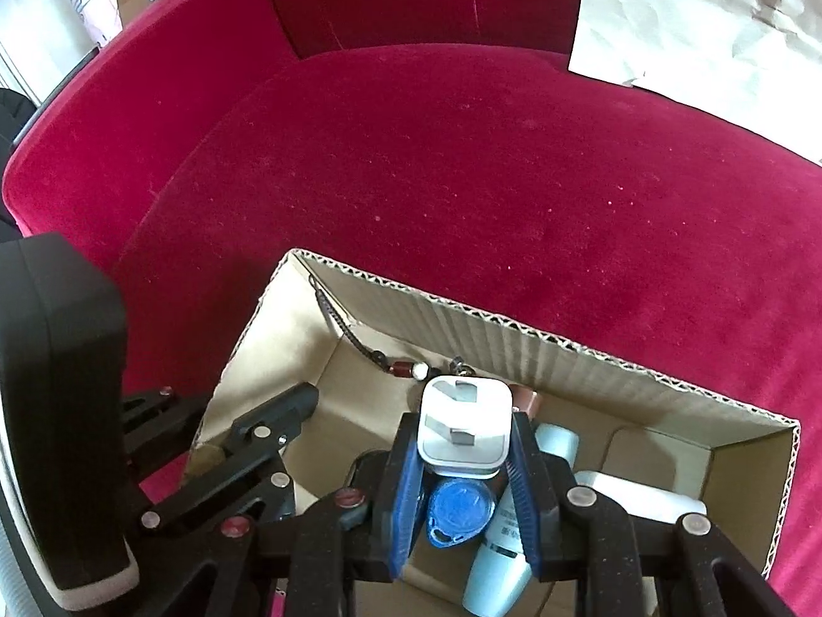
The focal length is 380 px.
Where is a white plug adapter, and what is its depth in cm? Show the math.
Location: (465, 423)
Edges: (459, 477), (470, 377)
Size in the image = √((470 - 459)² + (477 - 377)²) = 101 px
Physical size ≈ 3.0 cm
Distance from the camera = focal length × physical size / size in the image = 380 × 3.0 / 101 = 11.3 cm
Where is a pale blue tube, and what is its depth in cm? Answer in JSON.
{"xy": [502, 567], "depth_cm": 12.7}
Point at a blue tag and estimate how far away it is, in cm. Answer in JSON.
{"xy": [459, 509], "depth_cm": 13.7}
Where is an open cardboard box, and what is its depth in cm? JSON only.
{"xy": [595, 359], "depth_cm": 11.2}
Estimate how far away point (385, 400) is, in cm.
18.1
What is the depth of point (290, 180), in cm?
25.2
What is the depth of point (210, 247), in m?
0.24
